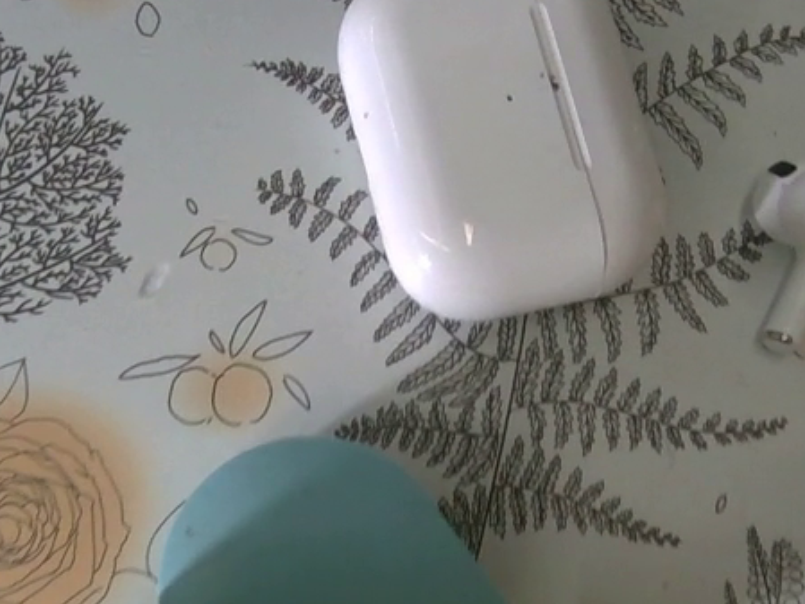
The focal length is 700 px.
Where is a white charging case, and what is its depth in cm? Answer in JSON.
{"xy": [501, 124], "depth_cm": 10.4}
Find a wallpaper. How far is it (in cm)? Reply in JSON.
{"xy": [97, 273], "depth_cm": 12.0}
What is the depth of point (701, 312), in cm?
12.3
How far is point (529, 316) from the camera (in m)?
0.12
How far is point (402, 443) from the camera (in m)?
0.12
